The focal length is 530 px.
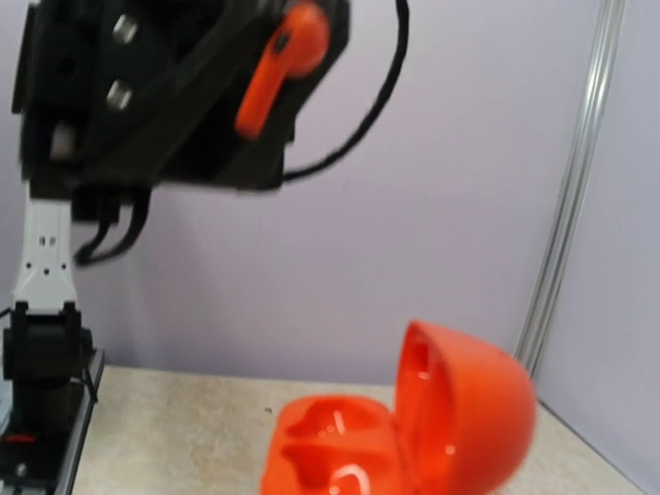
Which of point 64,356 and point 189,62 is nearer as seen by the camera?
point 189,62

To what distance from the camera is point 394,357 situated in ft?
2.885

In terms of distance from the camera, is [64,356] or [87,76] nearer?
[87,76]

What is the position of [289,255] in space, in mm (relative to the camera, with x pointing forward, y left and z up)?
(783, 53, -11)

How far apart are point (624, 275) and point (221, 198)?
0.629m

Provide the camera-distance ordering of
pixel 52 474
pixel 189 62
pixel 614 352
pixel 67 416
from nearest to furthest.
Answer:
pixel 189 62 < pixel 52 474 < pixel 67 416 < pixel 614 352

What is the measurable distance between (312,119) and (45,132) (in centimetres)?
60.1

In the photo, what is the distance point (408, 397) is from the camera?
0.089 m

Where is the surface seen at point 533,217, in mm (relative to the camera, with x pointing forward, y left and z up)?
(886, -366, 54)

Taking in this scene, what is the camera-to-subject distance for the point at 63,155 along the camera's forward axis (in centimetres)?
16.1

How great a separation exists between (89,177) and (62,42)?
0.045 meters

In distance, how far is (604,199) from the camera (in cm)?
82.1

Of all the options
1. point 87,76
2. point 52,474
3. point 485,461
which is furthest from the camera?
point 52,474

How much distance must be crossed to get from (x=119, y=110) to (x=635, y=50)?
894 mm

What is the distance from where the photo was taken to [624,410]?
720mm

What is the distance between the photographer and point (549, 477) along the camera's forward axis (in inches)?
24.83

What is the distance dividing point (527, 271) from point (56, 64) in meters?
0.891

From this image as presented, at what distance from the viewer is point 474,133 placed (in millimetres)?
813

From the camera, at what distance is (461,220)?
847 mm

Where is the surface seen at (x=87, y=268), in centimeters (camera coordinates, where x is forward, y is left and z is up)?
(71.1, 33.9, -3.0)

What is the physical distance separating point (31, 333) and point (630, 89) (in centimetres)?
91.1

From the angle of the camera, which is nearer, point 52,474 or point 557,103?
point 52,474

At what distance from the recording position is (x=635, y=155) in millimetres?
759
